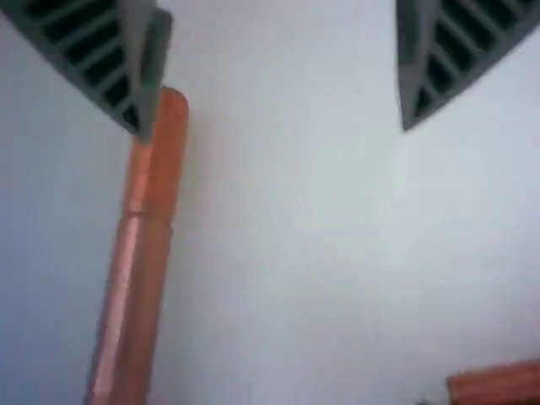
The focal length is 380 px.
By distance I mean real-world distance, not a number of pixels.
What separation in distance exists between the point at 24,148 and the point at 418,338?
0.720 ft

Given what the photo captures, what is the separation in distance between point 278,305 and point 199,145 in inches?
3.62

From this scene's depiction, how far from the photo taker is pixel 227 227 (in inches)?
7.38

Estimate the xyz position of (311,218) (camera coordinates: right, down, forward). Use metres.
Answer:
(0.021, 0.008, 0.187)

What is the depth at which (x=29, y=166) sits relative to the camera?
0.176m

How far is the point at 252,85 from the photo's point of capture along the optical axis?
168 mm

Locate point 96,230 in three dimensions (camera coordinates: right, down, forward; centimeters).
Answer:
(-8.4, 1.4, 18.6)

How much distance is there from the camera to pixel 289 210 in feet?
0.609

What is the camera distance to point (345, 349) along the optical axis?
0.210m

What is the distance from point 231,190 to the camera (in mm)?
182

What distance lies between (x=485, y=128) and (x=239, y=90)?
11.4 centimetres

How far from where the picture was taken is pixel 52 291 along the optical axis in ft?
0.642

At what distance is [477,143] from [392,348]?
0.382 ft

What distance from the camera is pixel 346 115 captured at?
17.3 cm
